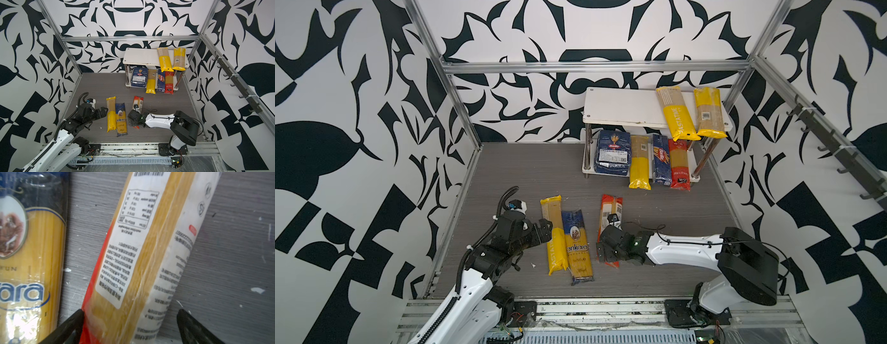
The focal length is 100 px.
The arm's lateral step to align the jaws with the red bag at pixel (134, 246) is 0.3 cm right.
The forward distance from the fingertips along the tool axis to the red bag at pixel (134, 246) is 1.1 cm.
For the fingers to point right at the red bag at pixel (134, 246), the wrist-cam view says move up.
